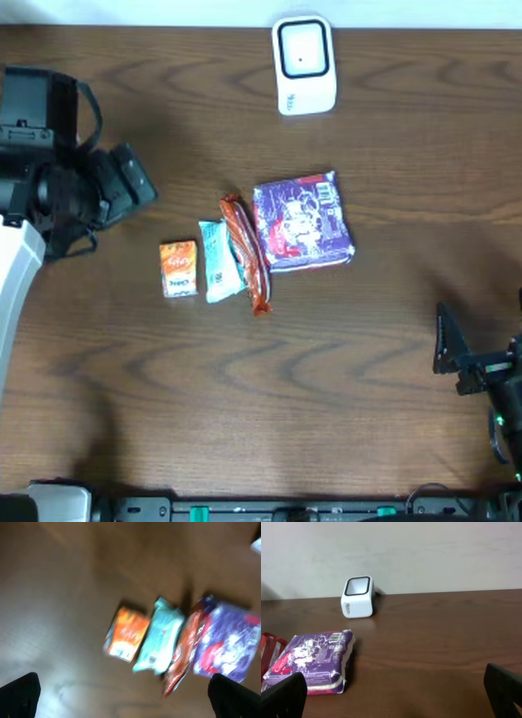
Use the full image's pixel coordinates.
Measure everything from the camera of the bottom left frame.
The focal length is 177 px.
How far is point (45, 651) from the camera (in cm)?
28.9
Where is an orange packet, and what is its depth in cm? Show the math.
Location: (126, 632)
Edge pixels: (110, 625), (142, 638)
Size in the image = √((142 − 110)² + (638 − 625)²) = 35 px
Physical size ≈ 5.6 cm
Depth = focal length × physical size ÷ size in the image = 177 × 5.6 ÷ 35 = 28.3 cm
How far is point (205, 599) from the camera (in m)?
0.320
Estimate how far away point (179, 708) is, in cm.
37.4
